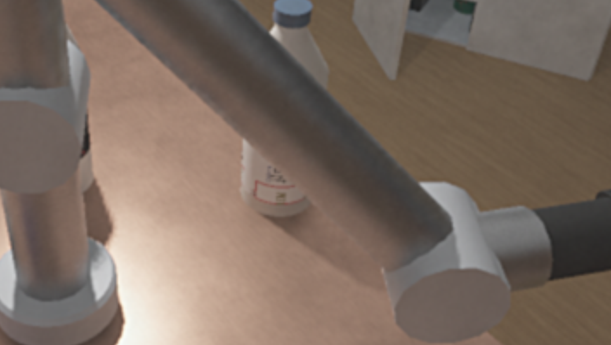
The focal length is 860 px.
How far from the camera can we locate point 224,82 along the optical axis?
50.4 centimetres

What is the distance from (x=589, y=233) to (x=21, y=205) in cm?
39.8

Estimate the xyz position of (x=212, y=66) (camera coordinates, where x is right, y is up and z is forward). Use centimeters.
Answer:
(-5.5, 6.2, 49.8)

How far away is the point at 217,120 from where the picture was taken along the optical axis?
0.894 meters

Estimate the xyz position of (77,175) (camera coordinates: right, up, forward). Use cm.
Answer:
(-16.2, -0.3, 59.4)

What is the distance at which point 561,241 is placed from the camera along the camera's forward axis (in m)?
0.631

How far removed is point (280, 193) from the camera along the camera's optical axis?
772 mm

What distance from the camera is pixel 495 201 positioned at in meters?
1.902

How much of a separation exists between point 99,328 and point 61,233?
0.324 feet

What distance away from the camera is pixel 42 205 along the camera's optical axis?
0.578 metres

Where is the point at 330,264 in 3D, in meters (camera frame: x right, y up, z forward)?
(0.020, -0.079, 0.750)

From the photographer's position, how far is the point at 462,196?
638mm

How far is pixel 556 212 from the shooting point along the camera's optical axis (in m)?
0.645

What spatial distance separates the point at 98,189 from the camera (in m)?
0.795
